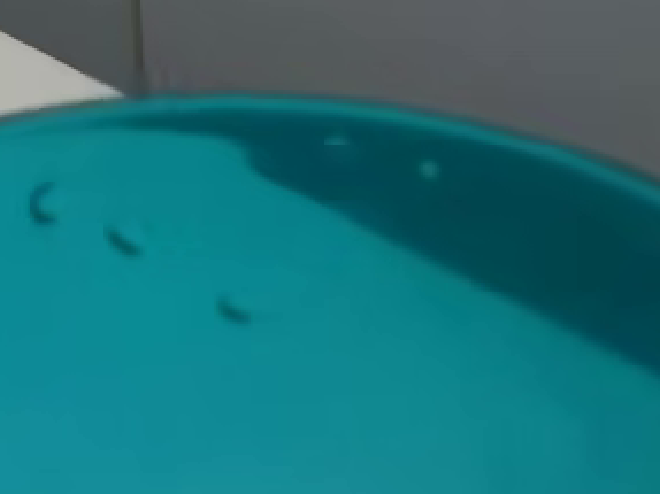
<question>Say the depth of the spot at pixel column 520, row 83. No need to be exact.</question>
<answer>47 cm.</answer>
<question>What is the depth value of the spot at pixel column 212, row 37? No need to be exact.</question>
<answer>53 cm.</answer>
<question>What is the depth value of the spot at pixel column 297, row 63? No need to be exact.</question>
<answer>52 cm.</answer>
<question>the depth at the spot at pixel column 534, row 60? No need to be exact.</question>
<answer>47 cm.</answer>
<question>Give the depth of the spot at pixel column 419, row 72 relative to the camera. No need to be exact.</question>
<answer>49 cm.</answer>
<question>Please tell me the depth of the spot at pixel column 649, row 83 as seen from the camera. No need to be exact.</question>
<answer>45 cm.</answer>
